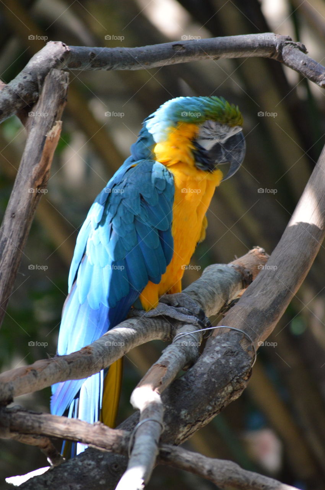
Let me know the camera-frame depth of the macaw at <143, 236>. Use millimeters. 1037 mm
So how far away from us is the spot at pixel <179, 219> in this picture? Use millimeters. 1058 mm
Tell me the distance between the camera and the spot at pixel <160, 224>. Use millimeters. 1035 mm
